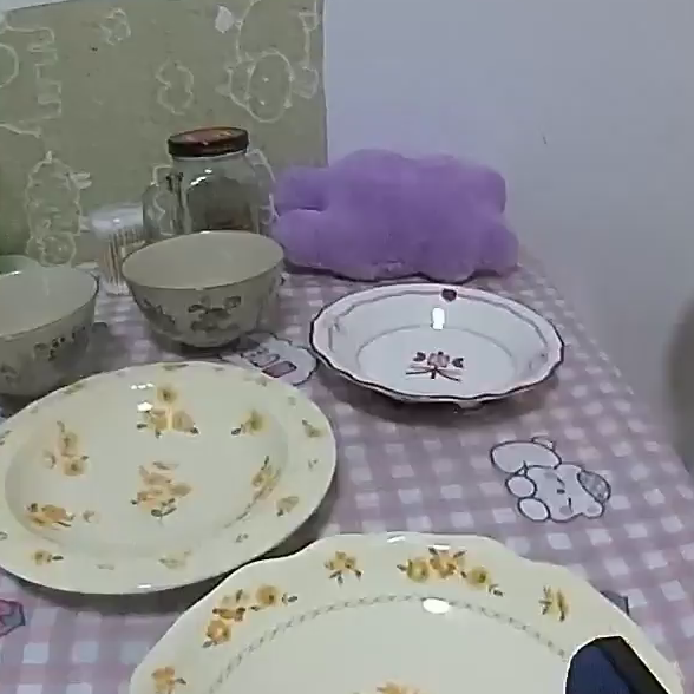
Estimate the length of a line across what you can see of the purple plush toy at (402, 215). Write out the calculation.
Physical span: about 20.8 cm
Opposite edges: (279, 212), (502, 218)
Span in the image = sqrt((502 - 279)^2 + (218 - 212)^2) = 223 px
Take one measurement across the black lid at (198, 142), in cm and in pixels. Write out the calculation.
Physical span: about 6.9 cm
Opposite edges: (167, 144), (248, 140)
Span in the image = sqrt((248 - 167)^2 + (144 - 140)^2) = 81 px
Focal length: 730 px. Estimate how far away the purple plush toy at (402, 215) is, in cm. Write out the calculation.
Distance = focal length * physical span / span in the image = 730 * 20.8 / 223 = 68.1 cm
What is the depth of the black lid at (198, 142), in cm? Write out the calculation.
Distance = focal length * physical span / span in the image = 730 * 6.9 / 81 = 62.2 cm
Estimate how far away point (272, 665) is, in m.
0.29
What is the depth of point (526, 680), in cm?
27.5
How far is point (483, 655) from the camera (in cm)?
29.0
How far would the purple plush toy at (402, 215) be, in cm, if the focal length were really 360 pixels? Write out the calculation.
Distance = focal length * physical span / span in the image = 360 * 20.8 / 223 = 33.6 cm
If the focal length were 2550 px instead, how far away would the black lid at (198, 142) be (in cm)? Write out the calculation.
Distance = focal length * physical span / span in the image = 2550 * 6.9 / 81 = 217.2 cm
